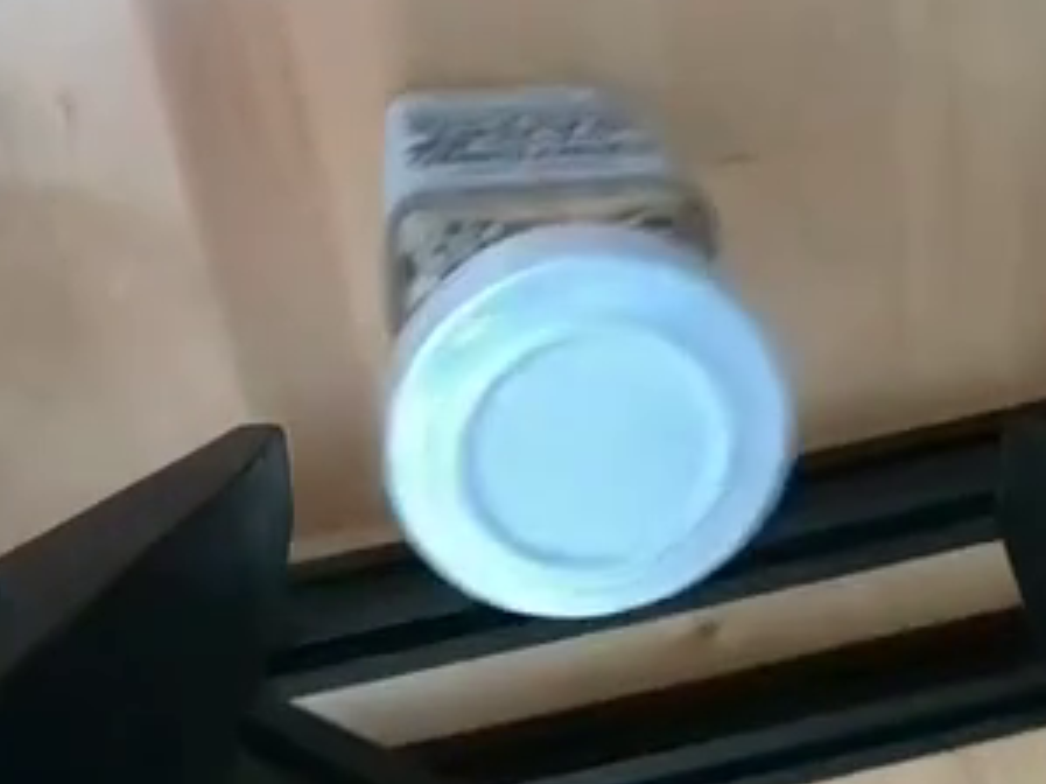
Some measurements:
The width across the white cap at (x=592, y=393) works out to 4.3 centimeters.
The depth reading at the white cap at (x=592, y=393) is 11.6 centimeters.
